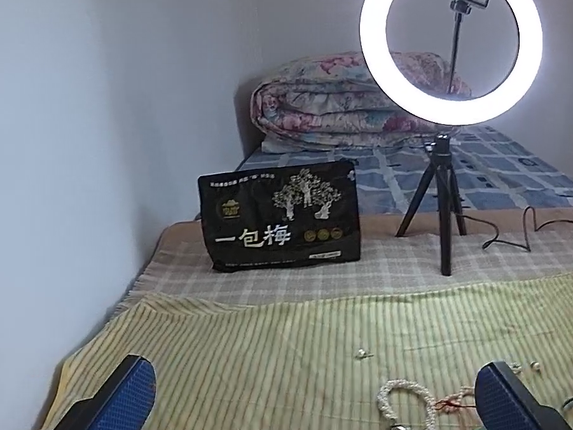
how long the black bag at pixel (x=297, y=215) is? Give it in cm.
23.1
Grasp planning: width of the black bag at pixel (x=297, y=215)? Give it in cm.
14.6
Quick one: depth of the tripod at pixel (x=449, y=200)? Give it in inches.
21.6
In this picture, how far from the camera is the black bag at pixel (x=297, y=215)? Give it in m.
0.574
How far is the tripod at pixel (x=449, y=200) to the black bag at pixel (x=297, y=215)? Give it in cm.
22.6
